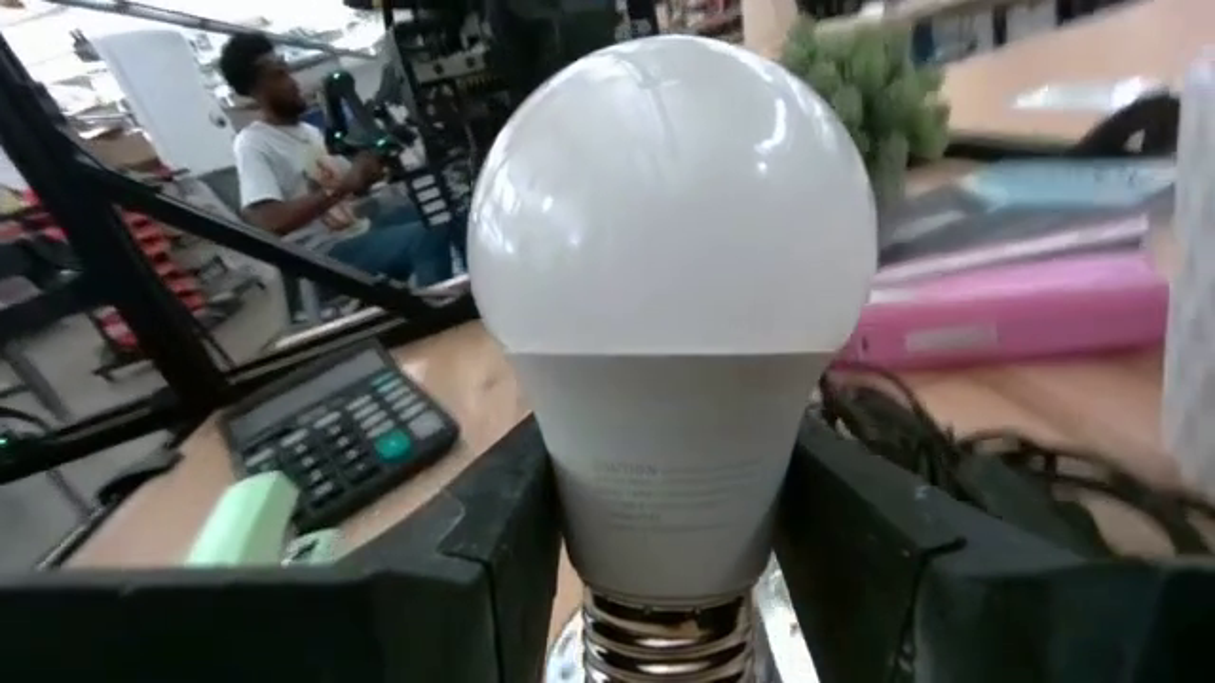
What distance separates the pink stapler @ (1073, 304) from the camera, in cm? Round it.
25 centimeters.
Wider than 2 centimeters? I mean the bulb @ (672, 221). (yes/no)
yes
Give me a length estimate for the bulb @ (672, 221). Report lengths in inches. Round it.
Best guess, 3 inches.
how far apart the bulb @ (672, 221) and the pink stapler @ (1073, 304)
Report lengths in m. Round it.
Around 0.26 meters, point to point.
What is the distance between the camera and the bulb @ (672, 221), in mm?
The bulb @ (672, 221) sits about 69 millimeters away.
